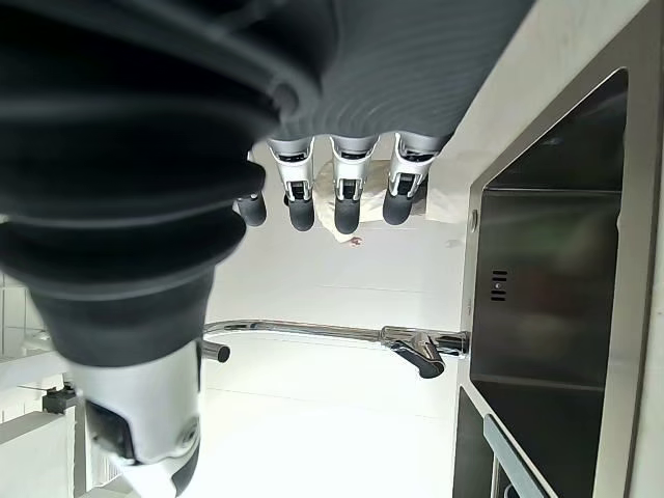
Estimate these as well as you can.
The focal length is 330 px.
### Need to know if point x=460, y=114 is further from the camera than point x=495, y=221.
no

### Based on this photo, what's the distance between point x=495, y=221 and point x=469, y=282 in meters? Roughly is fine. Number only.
0.10

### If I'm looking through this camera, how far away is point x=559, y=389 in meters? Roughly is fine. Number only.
0.44

